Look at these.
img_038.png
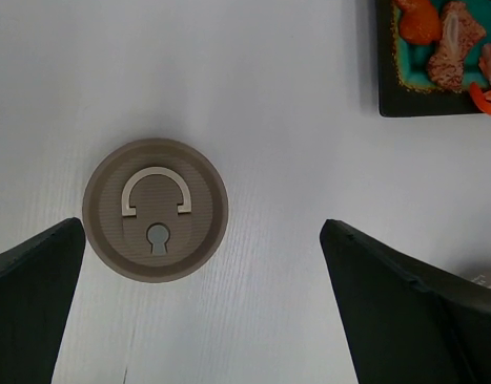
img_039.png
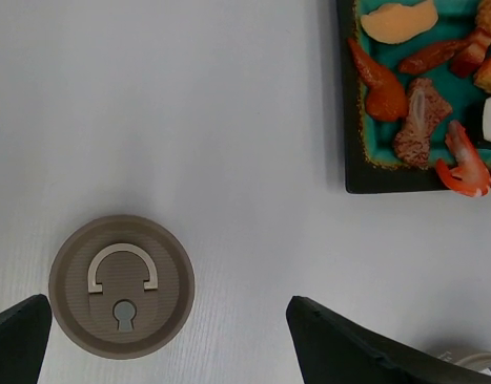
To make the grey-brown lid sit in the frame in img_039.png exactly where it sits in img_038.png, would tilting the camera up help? no
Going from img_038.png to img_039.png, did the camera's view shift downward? no
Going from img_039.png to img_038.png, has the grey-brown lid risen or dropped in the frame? risen
